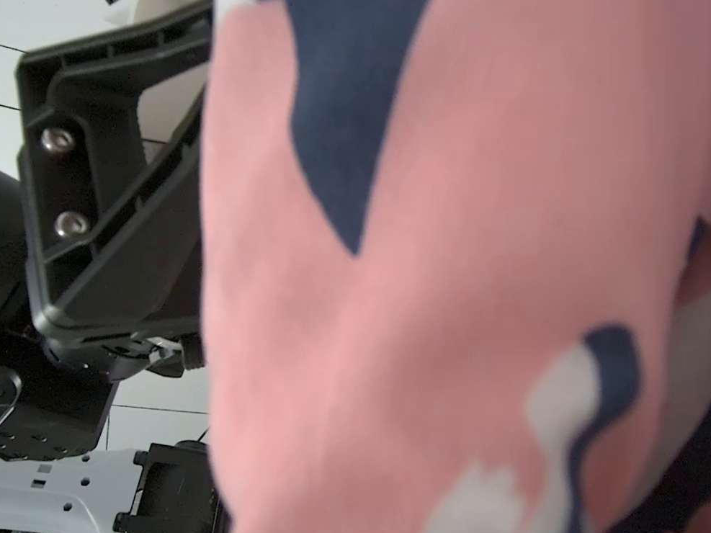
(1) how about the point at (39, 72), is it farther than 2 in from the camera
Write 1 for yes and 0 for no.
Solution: 1
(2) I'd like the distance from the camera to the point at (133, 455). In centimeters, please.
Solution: 42.0 cm
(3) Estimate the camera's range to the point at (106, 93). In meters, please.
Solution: 0.126 m
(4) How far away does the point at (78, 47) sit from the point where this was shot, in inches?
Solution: 4.7 in
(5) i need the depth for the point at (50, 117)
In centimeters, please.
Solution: 12.4 cm
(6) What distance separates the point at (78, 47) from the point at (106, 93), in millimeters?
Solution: 10 mm
